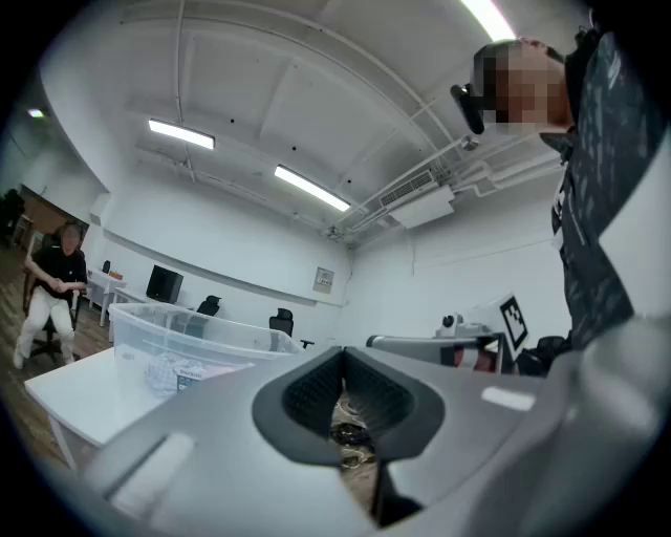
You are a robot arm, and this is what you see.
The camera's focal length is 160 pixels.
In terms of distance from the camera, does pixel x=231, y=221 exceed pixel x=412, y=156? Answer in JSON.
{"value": true}

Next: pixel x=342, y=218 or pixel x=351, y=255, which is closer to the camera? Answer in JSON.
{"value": "pixel x=342, y=218"}

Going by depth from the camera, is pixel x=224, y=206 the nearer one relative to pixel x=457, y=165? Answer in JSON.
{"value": false}

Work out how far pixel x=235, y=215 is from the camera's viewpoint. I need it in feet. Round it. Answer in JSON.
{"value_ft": 9}

